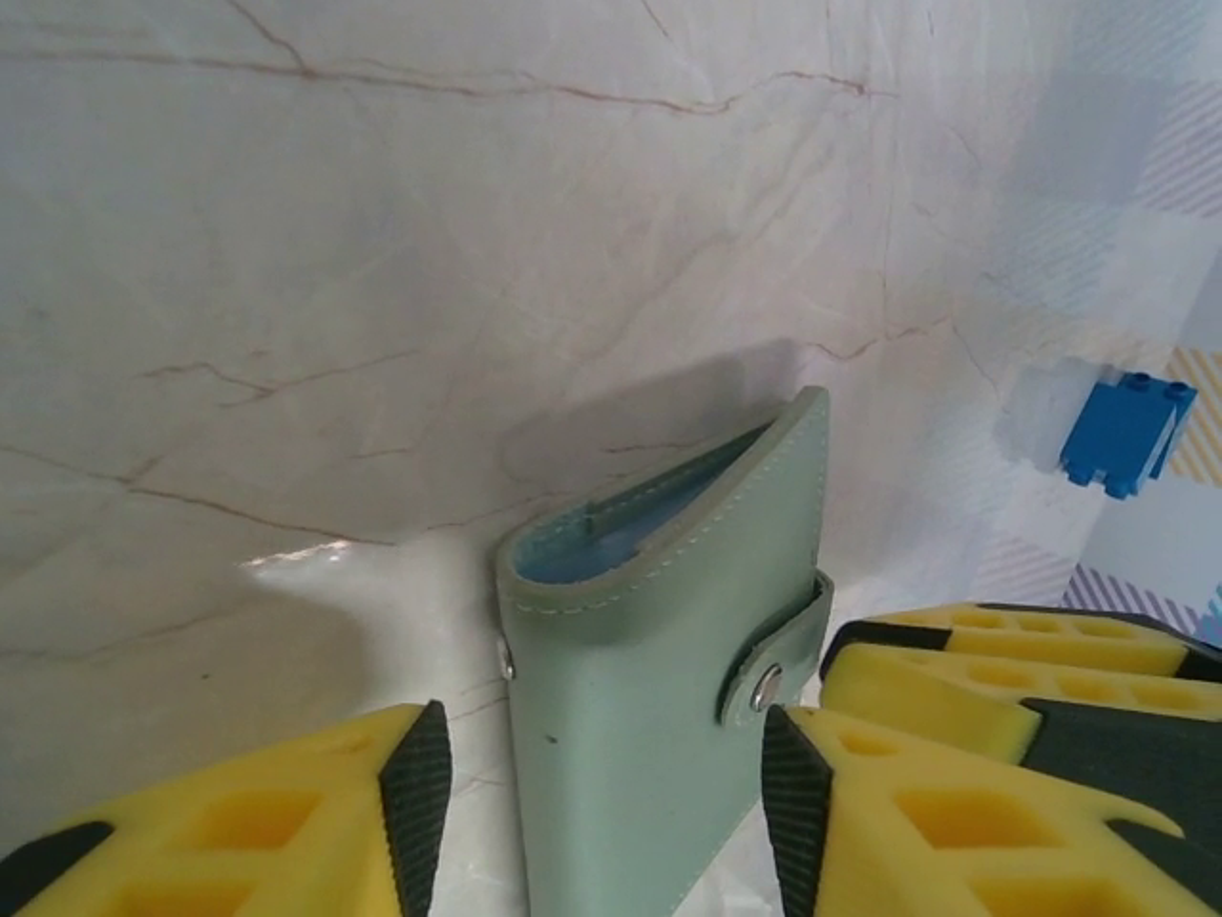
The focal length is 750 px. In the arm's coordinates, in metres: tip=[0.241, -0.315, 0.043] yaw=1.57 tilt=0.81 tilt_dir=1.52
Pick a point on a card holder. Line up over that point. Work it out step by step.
Card holder: at (642, 688)
Going straight down, the gripper lands at: (537, 693)
Error right in the picture ≈ 0.017 m
Error up in the picture ≈ -0.008 m
Picture right, in the arm's axes = (cos(yaw), sin(yaw)) = (cos(1.57), sin(1.57)) = (0.001, 1.000)
Picture up, in the arm's axes = (-sin(yaw), cos(yaw)) = (-1.000, 0.001)
Move = error right × picture right + error up × picture up = 0.017 × (0.001, 1.000) + (-0.008) × (-1.000, 0.001) = (0.008, 0.017) m
New position = tip + move = (0.241, -0.315) + (0.008, 0.017) = (0.249, -0.298) m
Length of the move = √(0.008² + 0.017²) = 0.019 m
Lined up before moving (within 0.02 m)? 0.019 < 0.02, so yes
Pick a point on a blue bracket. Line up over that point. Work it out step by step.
Blue bracket: at (1127, 428)
Going straight down, the gripper lands at: (537, 693)
Error right in the picture ≈ 0.334 m
Error up in the picture ≈ -0.071 m, ignoring height (the point only appears above the landing spot because of the viewpoint)
Picture right, in the arm's axes = (cos(yaw), sin(yaw)) = (cos(1.57), sin(1.57)) = (0.001, 1.000)
Picture up, in the arm's axes = (-sin(yaw), cos(yaw)) = (-1.000, 0.001)
Move = error right × picture right + error up × picture up = 0.334 × (0.001, 1.000) + (-0.071) × (-1.000, 0.001) = (0.071, 0.334) m
New position = tip + move = (0.241, -0.315) + (0.071, 0.334) = (0.312, 0.019) m
Length of the move = √(0.071² + 0.334²) = 0.341 m
Lined up before moving (within 0.02 m)? 0.341 ≥ 0.02, so no
